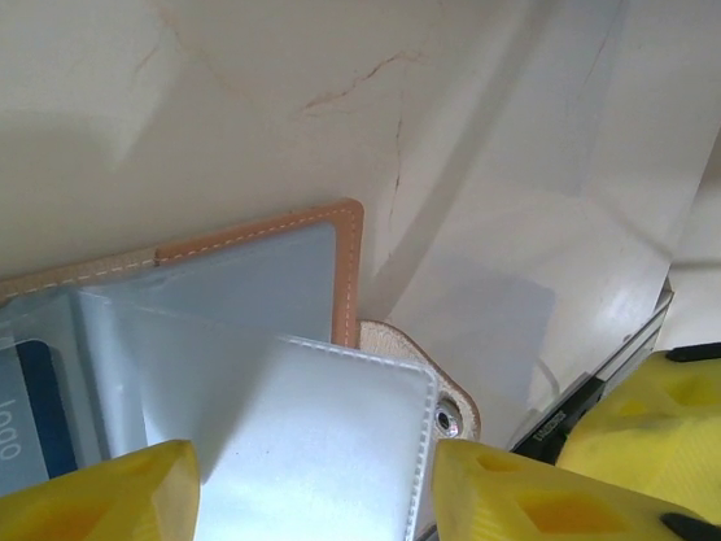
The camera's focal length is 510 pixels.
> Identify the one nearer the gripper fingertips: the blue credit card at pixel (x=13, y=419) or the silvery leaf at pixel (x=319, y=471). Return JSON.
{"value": "silvery leaf"}
